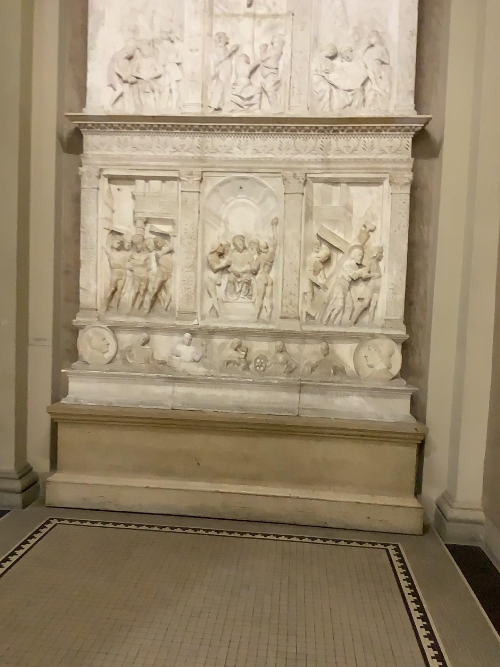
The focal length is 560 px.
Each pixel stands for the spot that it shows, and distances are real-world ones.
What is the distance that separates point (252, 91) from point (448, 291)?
80.1 inches

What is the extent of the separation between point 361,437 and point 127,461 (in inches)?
68.6

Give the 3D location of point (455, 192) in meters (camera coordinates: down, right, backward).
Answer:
(-0.99, 1.47, -3.98)

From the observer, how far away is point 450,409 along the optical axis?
13.1 feet

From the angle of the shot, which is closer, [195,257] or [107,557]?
[107,557]

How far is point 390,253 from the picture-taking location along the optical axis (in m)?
4.07

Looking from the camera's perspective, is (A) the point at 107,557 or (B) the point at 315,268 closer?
(A) the point at 107,557

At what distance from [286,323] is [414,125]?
169 centimetres

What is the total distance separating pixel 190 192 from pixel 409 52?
73.5 inches

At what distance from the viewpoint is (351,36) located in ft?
13.1

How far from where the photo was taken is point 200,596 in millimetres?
2967

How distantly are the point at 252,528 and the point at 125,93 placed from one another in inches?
130

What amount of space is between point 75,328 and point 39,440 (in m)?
0.90

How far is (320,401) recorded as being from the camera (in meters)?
4.04

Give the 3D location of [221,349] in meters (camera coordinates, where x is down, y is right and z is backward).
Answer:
(0.13, -0.22, -4.17)

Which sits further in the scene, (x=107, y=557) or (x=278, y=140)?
(x=278, y=140)

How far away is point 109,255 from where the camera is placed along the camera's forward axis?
422 cm

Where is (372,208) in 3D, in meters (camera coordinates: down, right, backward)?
(-0.90, 0.89, -4.06)

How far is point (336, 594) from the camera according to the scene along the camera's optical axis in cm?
305

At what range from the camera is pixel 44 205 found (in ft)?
13.7

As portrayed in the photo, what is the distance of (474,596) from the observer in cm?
308
